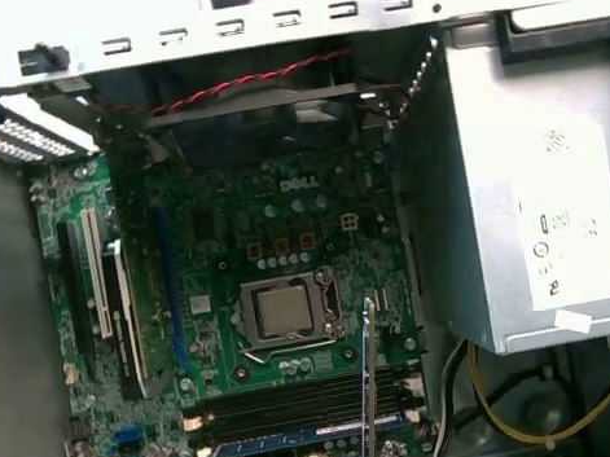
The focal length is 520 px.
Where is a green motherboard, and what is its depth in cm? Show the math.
Position in the image: (248, 266)
Edge pixels: (59, 330), (408, 278)
Apparent size = sqrt((408 - 59)^2 + (330 - 278)^2) = 353 px
True size: about 24.3 cm
Depth = focal length * true size / apparent size = 520 * 24.3 / 353 = 35.8 cm
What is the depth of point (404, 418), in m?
0.340
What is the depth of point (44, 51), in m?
0.192
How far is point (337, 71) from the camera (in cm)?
21.4
